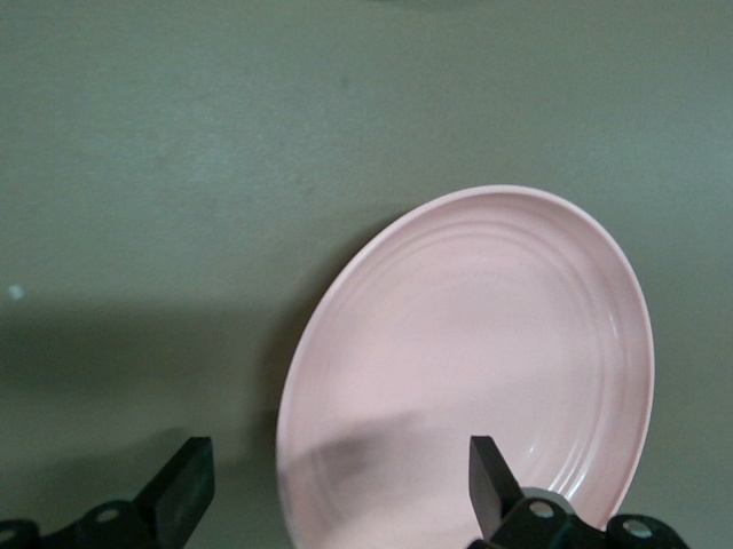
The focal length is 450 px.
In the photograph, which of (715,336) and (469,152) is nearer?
(469,152)

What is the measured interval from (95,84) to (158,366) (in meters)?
0.098

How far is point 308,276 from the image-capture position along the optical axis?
18.0 centimetres

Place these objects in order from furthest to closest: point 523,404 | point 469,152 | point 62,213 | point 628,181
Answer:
point 628,181 → point 523,404 → point 469,152 → point 62,213

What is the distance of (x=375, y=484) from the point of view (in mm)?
197

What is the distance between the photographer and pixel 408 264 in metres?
0.192

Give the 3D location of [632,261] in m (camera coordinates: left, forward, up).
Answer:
(-0.153, 0.256, 0.011)

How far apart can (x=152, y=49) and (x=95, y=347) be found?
104 mm

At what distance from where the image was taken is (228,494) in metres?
0.172

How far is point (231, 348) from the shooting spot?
0.556 feet

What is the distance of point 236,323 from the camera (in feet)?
0.555

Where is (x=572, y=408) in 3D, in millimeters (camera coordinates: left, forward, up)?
(-110, 240, -70)

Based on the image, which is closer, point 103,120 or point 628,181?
point 103,120

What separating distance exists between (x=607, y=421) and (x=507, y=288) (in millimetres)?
98

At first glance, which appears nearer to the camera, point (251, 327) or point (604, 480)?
point (251, 327)

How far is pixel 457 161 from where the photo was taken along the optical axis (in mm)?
204

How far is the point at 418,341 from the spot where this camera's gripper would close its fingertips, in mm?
59

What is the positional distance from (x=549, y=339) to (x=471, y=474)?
109 mm

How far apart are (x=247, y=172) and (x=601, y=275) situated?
17.8 cm

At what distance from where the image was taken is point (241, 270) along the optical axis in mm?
169

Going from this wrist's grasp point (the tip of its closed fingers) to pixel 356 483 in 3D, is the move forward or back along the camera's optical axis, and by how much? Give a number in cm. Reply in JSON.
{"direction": "forward", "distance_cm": 2.9}

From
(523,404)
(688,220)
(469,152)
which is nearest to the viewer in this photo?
(469,152)

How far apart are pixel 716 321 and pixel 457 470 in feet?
0.701

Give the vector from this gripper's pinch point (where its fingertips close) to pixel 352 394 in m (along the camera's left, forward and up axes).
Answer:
(-0.003, 0.024, 0.014)

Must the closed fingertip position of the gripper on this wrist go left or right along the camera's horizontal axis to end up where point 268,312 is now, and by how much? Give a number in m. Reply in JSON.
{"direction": "left", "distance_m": 0.029}

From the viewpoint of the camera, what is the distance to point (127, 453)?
15.7 centimetres

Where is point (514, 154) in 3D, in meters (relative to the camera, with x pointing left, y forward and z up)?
(-0.071, 0.218, 0.061)
